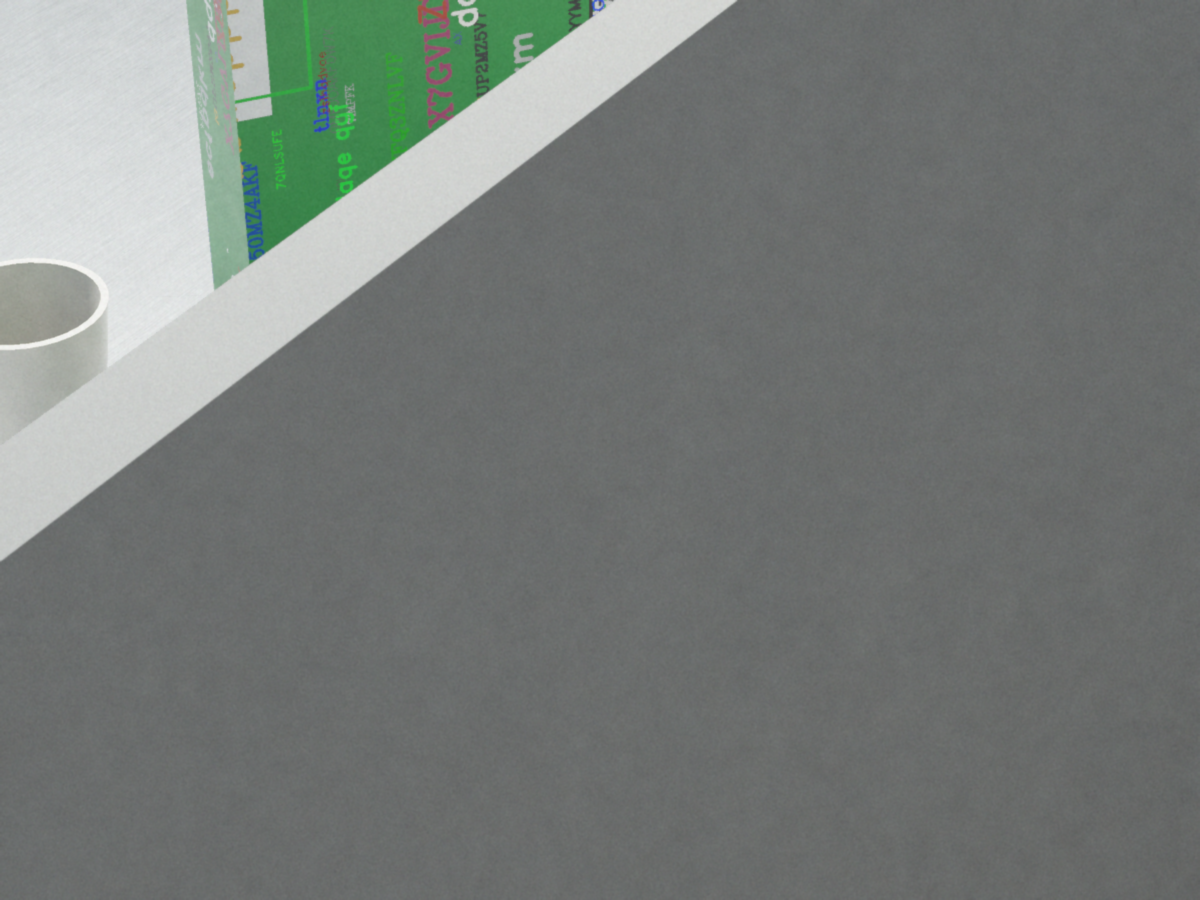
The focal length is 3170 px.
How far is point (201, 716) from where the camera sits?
1.697 ft

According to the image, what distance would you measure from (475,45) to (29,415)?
0.331 meters

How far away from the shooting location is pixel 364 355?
0.528 m

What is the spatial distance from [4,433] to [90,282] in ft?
0.231

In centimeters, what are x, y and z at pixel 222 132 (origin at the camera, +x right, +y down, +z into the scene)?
(-12.0, -10.1, 100.5)

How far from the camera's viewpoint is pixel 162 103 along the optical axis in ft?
5.232

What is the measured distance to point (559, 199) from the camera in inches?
22.44

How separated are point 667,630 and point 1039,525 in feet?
0.696

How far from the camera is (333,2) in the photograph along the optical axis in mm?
974

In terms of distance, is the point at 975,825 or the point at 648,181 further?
the point at 975,825

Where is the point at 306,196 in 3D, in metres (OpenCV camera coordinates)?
(-0.093, -0.080, 1.006)

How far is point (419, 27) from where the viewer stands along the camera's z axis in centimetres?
99.0

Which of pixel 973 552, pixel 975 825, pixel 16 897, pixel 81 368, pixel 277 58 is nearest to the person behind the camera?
pixel 16 897

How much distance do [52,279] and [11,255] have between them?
19.5 centimetres

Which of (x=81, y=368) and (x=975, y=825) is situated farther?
(x=81, y=368)

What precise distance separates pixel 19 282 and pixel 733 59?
0.722 m

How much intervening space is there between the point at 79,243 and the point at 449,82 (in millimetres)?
515

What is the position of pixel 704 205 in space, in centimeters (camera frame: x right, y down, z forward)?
(2.0, -4.8, 62.1)

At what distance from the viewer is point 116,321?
142.2 cm

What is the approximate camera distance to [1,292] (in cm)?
128.6

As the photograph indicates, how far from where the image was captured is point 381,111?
1000 mm

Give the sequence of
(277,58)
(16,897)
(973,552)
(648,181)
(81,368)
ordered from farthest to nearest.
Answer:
1. (81,368)
2. (277,58)
3. (973,552)
4. (648,181)
5. (16,897)

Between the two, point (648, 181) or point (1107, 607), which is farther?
point (1107, 607)
